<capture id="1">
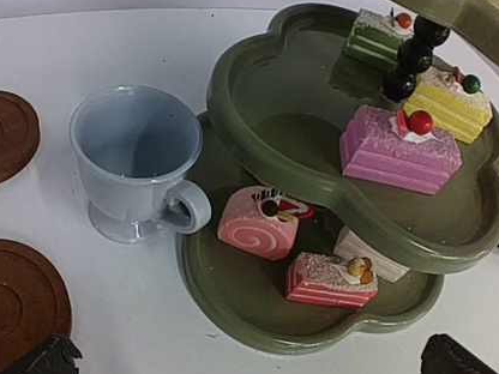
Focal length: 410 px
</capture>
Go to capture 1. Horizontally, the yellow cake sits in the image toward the right.
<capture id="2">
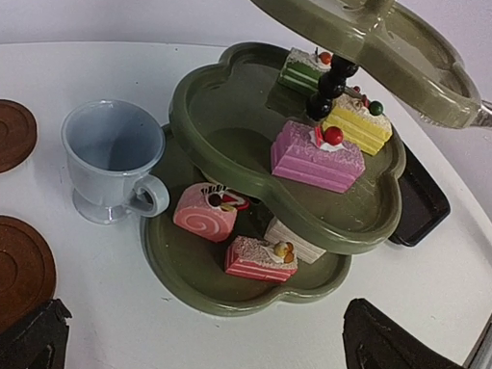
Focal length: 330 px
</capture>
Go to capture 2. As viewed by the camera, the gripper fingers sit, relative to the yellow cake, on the left.
